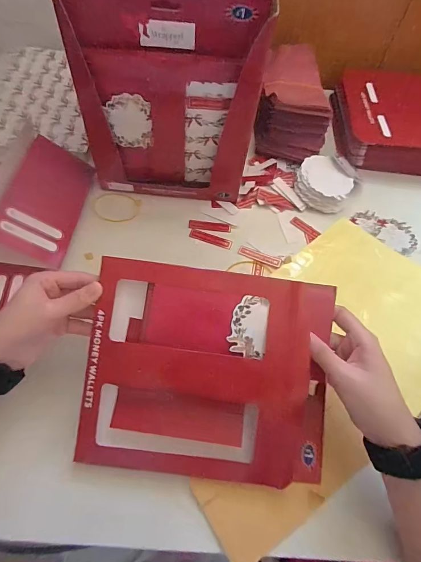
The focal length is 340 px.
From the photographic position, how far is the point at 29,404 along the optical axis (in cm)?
31.8

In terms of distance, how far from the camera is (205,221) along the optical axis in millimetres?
483

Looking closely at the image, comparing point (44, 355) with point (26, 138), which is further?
point (26, 138)

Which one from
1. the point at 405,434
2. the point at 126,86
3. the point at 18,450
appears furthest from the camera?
the point at 126,86

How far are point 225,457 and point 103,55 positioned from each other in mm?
414

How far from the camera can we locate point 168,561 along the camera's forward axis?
40.6 cm

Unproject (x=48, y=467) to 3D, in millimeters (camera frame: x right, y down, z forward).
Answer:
(-155, 177, 319)

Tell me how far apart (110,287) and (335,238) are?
0.33m

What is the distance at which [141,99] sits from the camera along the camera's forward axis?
1.228ft

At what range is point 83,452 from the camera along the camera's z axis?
31.2 cm

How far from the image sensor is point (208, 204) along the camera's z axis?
0.50 meters

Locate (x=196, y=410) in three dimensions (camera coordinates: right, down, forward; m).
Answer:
(-0.014, 0.127, 0.329)

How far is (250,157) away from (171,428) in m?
0.43

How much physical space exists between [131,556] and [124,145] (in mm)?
504

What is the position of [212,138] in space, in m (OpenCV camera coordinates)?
(0.003, -0.180, 0.422)

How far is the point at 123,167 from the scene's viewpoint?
0.45 meters

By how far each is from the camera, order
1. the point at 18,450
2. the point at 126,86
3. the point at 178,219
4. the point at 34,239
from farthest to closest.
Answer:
the point at 178,219, the point at 34,239, the point at 126,86, the point at 18,450

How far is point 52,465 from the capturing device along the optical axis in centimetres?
32.0

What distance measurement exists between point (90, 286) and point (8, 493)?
0.20m

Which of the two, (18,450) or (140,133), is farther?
(140,133)

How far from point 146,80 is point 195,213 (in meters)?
0.18

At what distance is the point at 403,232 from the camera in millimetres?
503
